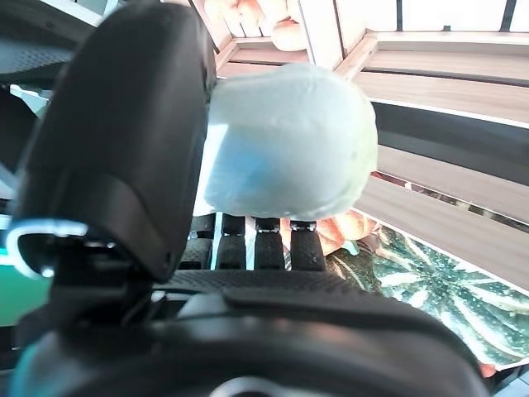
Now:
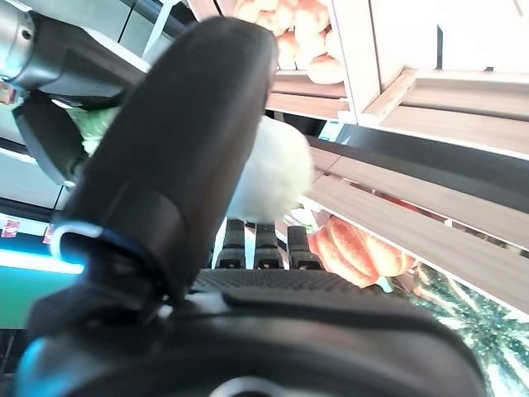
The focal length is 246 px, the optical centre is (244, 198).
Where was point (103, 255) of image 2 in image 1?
on the gripper
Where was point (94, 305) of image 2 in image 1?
on the gripper
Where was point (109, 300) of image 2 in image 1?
on the gripper
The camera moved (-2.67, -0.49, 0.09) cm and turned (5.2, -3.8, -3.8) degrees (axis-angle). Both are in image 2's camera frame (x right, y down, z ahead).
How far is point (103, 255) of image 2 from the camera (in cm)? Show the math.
In image 1: it moves with the camera, so can't triangulate
Depth ~ 5.2 cm
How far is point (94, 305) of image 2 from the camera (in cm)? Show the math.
In image 1: it moves with the camera, so can't triangulate
Depth ~ 4.8 cm
